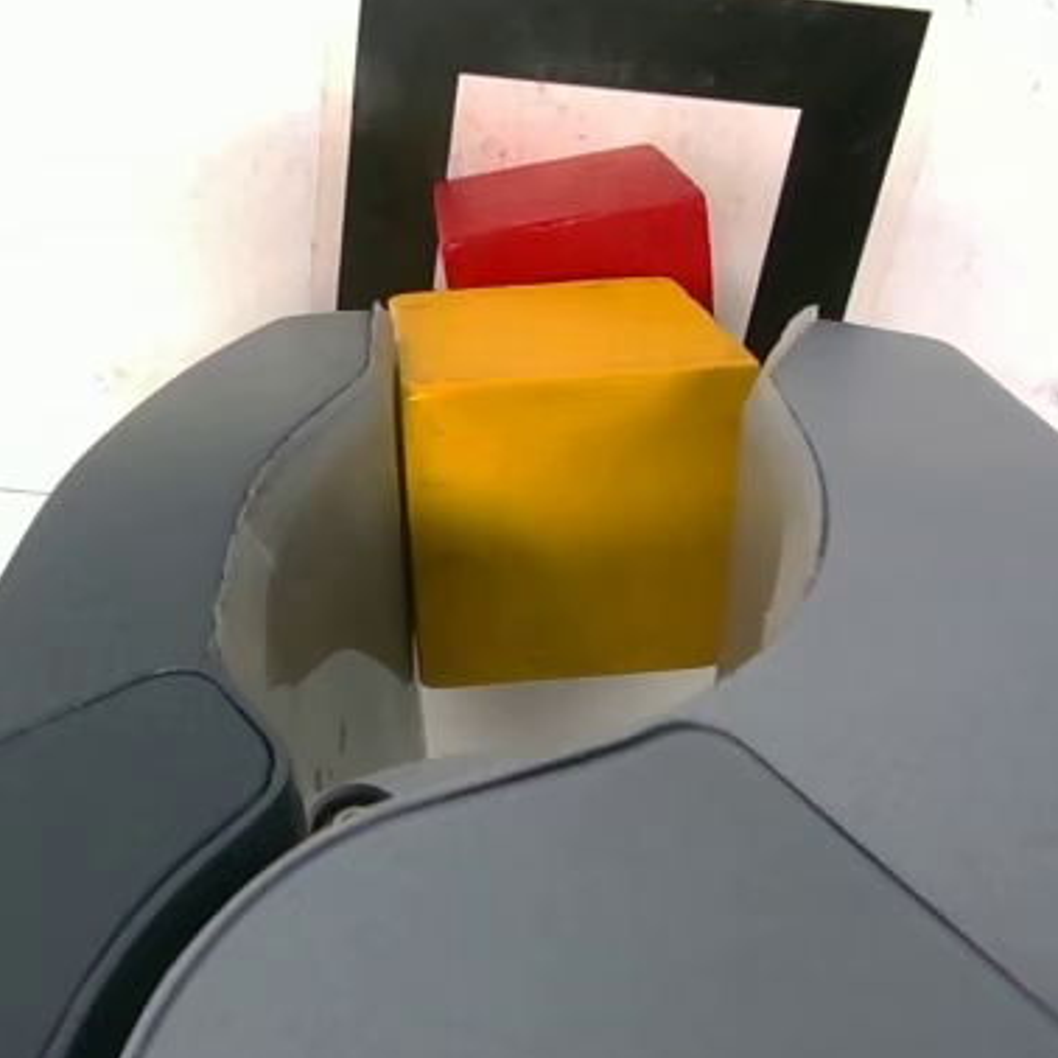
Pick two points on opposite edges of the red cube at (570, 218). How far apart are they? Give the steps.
Actual size ≈ 4.5 cm
Edges: (438, 206), (708, 232)
Size in pixels = √((708 − 438)² + (232 − 206)²) = 271 px
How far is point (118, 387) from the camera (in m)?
0.216
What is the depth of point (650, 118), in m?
0.193
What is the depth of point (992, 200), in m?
0.199
